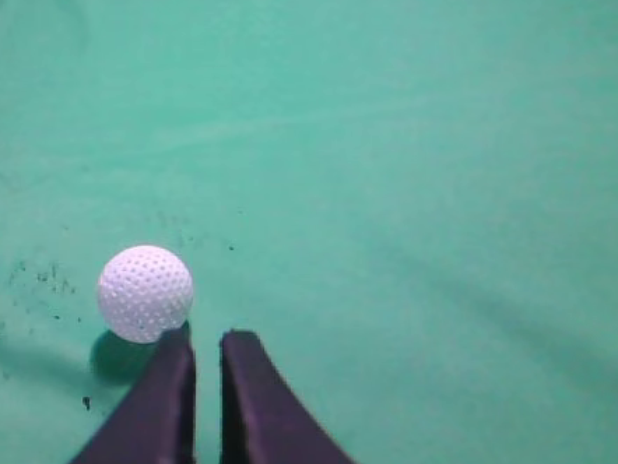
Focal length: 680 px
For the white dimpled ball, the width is 4cm.
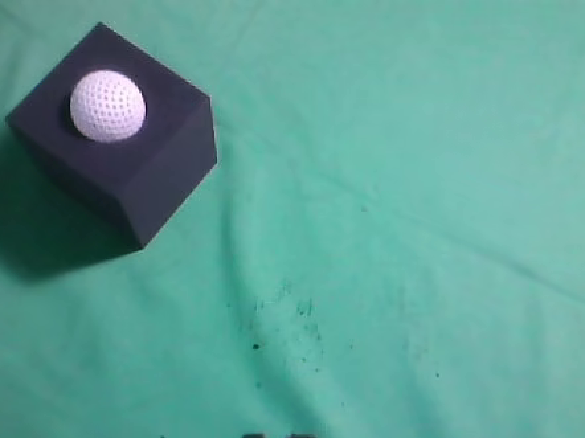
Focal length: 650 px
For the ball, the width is 4cm.
